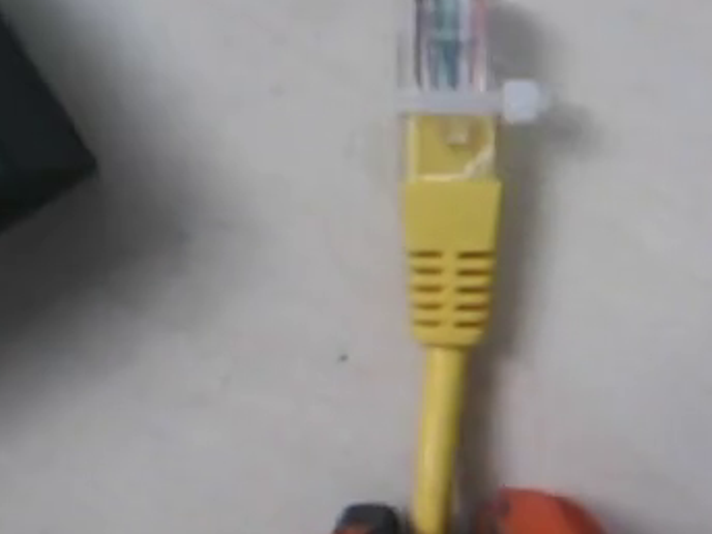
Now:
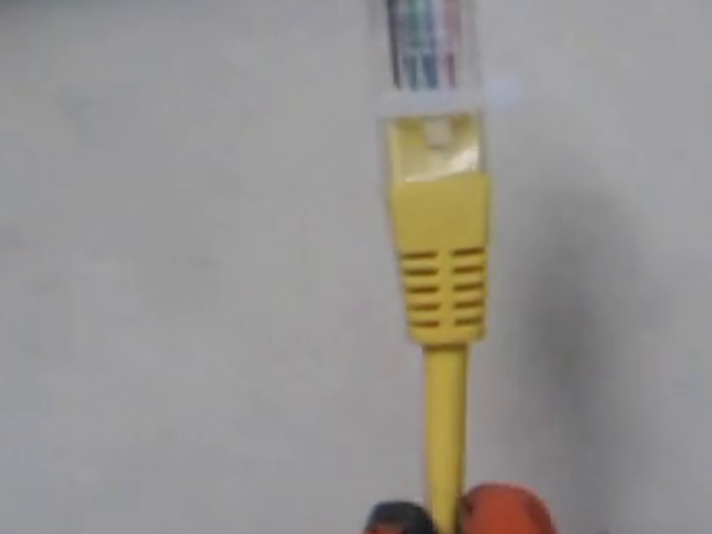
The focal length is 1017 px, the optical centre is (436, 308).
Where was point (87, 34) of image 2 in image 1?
[8, 483]
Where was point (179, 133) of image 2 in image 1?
out of view
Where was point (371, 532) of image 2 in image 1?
on the gripper
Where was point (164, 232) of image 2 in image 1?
out of view
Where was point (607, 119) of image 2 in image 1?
[599, 387]
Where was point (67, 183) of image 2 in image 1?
out of view
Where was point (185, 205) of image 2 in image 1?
out of view
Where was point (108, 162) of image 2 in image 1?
out of view
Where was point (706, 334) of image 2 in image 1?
out of view
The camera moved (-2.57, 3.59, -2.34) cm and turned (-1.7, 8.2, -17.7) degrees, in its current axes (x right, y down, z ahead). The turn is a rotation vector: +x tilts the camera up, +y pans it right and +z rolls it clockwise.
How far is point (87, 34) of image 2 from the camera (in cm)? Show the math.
Same point in image 1: (8, 483)
Lens distortion: small
Corrected for the turn = (8, 483) rotated by (1.7, -8.2, 17.7) degrees = (-204, 293)
Disparity in x = -204 - 87 = -291 px
Pixels from centre = -204 - 436 = -640 px
Depth = (focal length × move right - pixels from centre × move ahead) / disparity = (1017 × (-2.57) - (-640) × (-2.34)) / (-291) = (-2613.69 - 1497.6) / (-291) = -4111.29 / (-291) = 14.1 cm
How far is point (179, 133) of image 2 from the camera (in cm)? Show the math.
Same point in image 1: out of view, so can't triangulate
Estimated depth ≈ 14.4 cm
